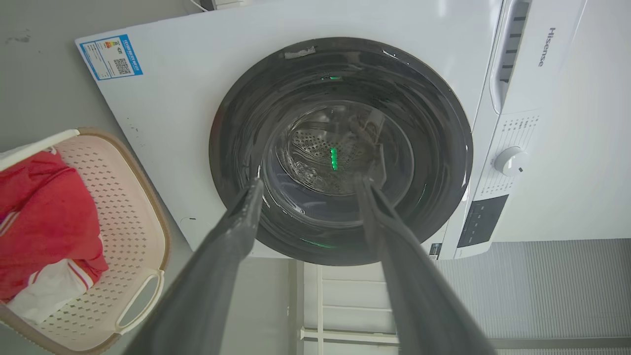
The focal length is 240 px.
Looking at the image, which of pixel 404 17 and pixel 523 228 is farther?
pixel 523 228

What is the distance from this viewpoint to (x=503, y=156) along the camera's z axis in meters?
0.469

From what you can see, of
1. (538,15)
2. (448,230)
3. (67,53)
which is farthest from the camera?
(448,230)

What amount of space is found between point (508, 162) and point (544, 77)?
0.543 ft

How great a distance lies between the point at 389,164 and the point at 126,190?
19.89 inches

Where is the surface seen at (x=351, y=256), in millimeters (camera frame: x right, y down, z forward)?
(90, 206, 576)

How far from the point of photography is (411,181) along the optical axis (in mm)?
485

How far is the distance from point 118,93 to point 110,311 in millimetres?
404

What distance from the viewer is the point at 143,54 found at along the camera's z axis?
422 mm

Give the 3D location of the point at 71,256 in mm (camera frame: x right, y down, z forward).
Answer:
(-374, 134, 356)

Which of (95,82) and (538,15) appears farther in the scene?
(95,82)

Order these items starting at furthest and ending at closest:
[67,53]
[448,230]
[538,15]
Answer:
1. [448,230]
2. [67,53]
3. [538,15]

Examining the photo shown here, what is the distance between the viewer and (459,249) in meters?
0.664

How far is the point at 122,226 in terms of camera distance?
47.3 cm

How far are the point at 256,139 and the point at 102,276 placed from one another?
39.3 cm

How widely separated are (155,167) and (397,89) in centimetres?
56.2

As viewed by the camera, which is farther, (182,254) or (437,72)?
(182,254)

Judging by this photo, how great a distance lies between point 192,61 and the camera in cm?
41.6

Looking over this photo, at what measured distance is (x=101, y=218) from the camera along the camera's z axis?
465 millimetres

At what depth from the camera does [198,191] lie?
1.962 ft

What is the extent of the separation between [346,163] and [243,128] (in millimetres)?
226

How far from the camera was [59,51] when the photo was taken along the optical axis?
1.394ft

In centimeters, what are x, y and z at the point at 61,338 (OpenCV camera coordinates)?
(-36.8, 24.7, 32.4)
